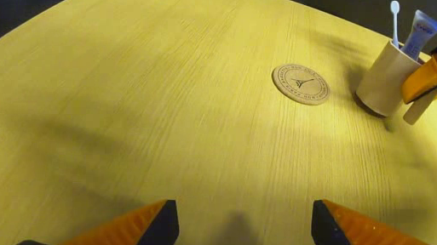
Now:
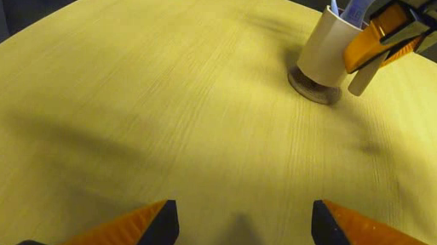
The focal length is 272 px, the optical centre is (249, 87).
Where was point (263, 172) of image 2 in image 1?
[245, 177]
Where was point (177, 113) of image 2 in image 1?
[156, 117]
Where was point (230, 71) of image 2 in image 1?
[212, 71]
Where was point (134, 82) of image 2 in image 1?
[112, 86]
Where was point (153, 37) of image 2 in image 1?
[134, 38]
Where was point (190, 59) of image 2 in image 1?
[171, 60]
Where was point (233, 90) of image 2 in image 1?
[215, 91]
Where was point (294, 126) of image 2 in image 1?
[279, 127]
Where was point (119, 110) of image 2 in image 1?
[97, 115]
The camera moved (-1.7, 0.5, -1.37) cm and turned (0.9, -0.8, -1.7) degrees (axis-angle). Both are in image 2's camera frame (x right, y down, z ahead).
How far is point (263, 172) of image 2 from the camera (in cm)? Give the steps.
Same point in image 1: (245, 177)
Lens distortion: too large to triangulate
Depth: about 25.8 cm
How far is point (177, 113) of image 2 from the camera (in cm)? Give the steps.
Same point in image 1: (156, 117)
Lens distortion: too large to triangulate
Depth: about 28.5 cm
